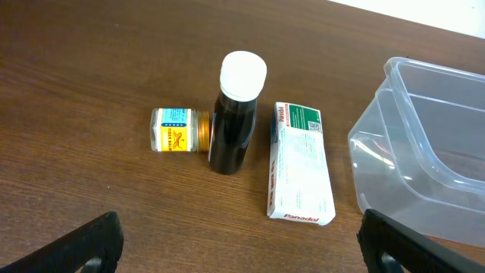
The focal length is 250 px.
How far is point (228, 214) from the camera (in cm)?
21.3
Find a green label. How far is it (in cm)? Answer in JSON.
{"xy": [304, 116], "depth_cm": 26.0}
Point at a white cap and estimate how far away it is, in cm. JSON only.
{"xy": [243, 70], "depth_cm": 16.0}
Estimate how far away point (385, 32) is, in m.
0.491
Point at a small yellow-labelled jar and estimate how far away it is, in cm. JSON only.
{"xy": [179, 124], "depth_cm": 21.1}
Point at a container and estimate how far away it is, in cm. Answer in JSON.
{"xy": [417, 136], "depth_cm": 17.4}
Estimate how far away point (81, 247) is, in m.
0.072
